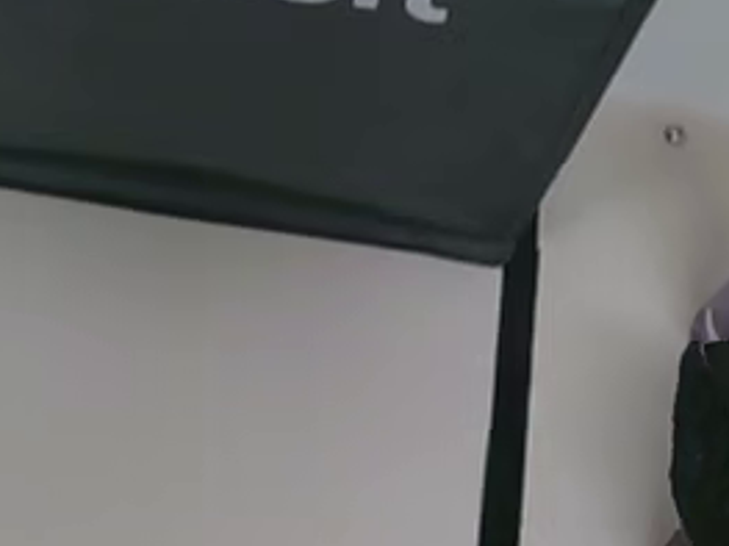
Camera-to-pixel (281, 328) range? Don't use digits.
fifty-four centimetres
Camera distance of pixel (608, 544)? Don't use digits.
fifty-one centimetres
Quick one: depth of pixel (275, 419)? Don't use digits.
fifty-two centimetres
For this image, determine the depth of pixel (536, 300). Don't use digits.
fifty-seven centimetres
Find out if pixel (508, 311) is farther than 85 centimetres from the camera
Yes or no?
no
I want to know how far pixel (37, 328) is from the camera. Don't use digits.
fifty-two centimetres
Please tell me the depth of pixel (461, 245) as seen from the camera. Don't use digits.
fifty-six centimetres
